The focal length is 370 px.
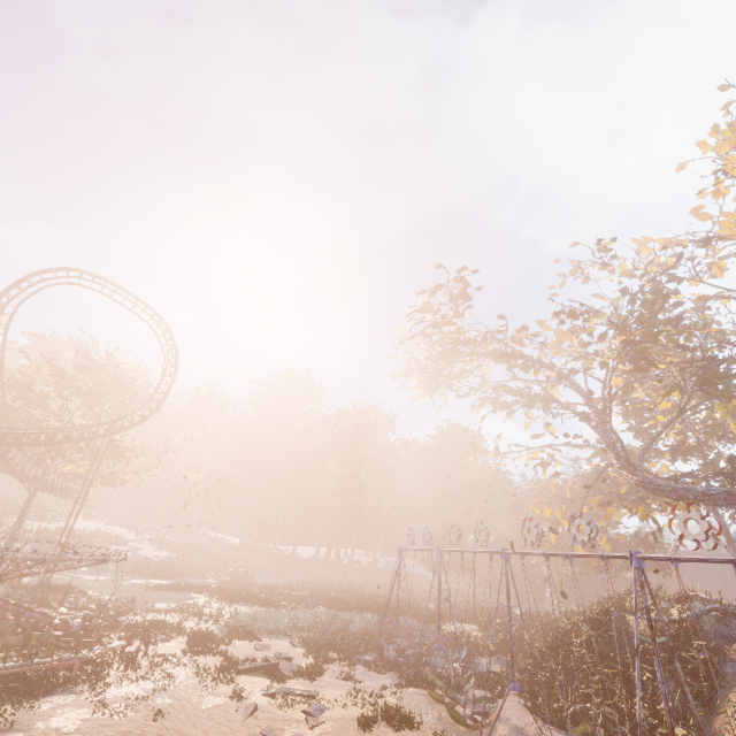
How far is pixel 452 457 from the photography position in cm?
6431

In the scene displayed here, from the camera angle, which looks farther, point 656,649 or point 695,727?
point 695,727

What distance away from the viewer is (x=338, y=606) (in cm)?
3188

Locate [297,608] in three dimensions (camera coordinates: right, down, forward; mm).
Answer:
(-5570, 18976, 28984)

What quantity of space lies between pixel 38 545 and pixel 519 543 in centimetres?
6393

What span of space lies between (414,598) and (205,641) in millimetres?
32831

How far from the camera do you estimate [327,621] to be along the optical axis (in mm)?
29797

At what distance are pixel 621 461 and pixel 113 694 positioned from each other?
27.4m

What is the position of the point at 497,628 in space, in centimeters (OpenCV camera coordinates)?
(1005, 2023, 2858)

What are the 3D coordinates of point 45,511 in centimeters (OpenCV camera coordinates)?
(-4547, 2018, 5188)

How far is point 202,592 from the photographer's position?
30.4 metres

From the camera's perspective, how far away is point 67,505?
63031 mm

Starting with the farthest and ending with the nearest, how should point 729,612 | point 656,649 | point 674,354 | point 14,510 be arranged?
point 14,510, point 674,354, point 729,612, point 656,649

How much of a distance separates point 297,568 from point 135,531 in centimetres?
2627

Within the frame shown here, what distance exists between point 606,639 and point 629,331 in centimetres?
1430

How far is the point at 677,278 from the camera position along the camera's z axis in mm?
22547

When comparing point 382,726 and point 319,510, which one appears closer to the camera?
point 382,726

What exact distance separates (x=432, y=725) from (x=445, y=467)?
52717 millimetres

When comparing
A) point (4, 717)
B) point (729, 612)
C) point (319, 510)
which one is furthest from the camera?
point (319, 510)

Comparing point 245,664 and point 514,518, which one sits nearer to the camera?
point 245,664

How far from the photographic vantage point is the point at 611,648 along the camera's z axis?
16.4 m

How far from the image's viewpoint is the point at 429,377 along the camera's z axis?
110 feet

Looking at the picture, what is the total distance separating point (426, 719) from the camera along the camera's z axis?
46.9 feet
